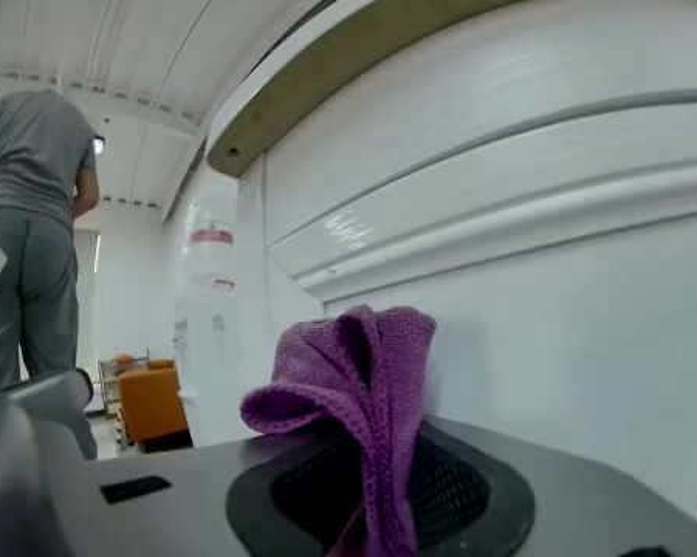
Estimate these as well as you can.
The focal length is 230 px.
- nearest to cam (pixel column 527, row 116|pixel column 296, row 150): pixel column 527, row 116
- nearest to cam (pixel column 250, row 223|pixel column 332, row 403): pixel column 332, row 403
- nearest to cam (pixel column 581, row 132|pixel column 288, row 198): pixel column 581, row 132
